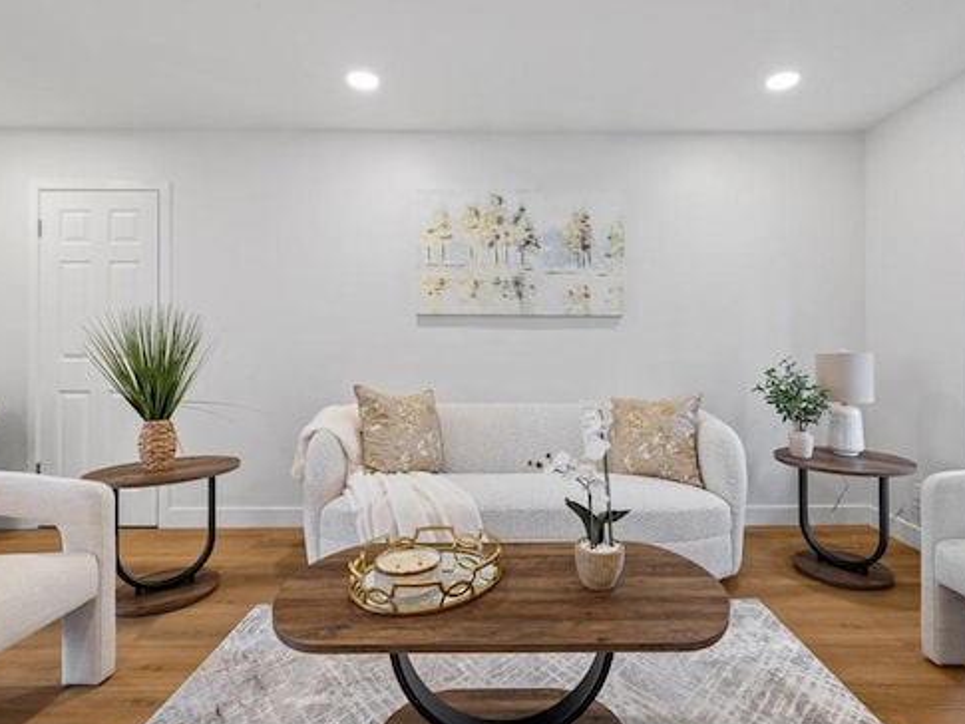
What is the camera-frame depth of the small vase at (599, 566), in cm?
155.5
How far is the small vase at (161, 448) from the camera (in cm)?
259.8
